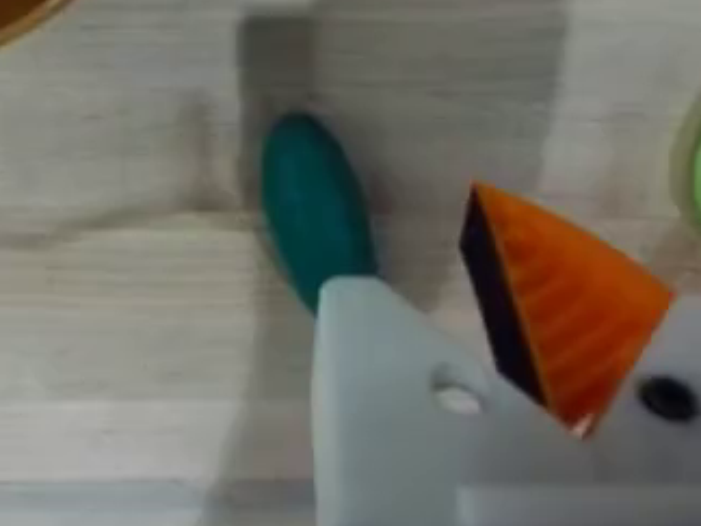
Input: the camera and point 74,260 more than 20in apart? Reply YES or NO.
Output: NO
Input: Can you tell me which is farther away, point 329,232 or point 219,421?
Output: The farther one is point 219,421.
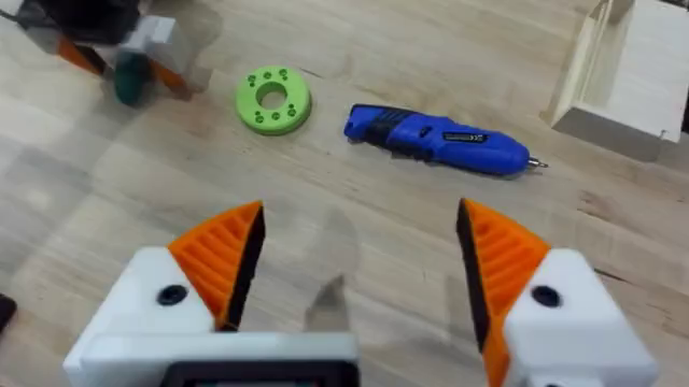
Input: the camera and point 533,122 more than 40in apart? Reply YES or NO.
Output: NO
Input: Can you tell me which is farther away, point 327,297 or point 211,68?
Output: The farther one is point 211,68.
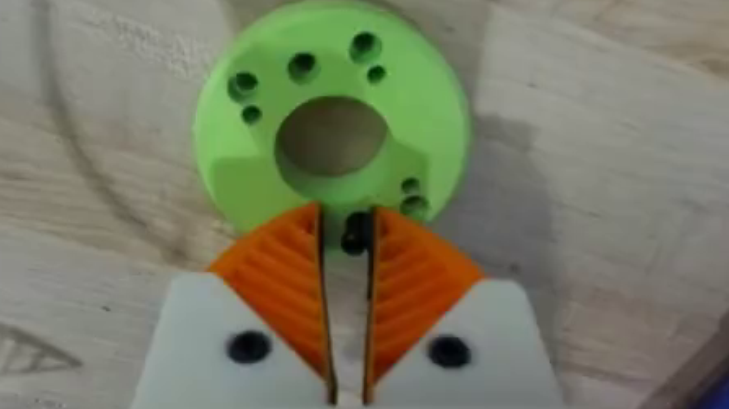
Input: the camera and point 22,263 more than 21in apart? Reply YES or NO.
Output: NO
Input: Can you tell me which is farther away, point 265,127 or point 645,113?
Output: The farther one is point 645,113.
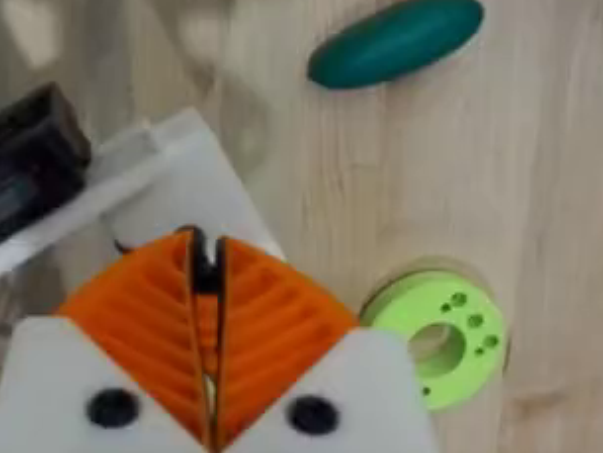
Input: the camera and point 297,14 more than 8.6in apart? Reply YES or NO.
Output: YES
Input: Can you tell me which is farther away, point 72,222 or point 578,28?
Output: The farther one is point 578,28.
